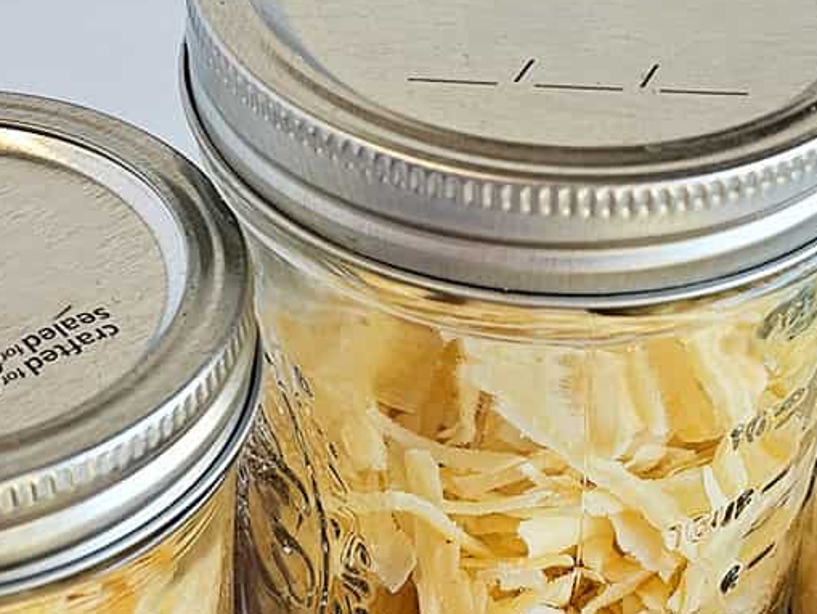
- the shredded cheese in jar at (535,519) distance from viewpoint: 47.5 centimetres
- pixel (650,132) camera depth: 45.2 centimetres
- pixel (413,343) / the shredded cheese in jar at (535,519) distance: 2.9 centimetres
- measured depth of pixel (739,230): 45.3 centimetres
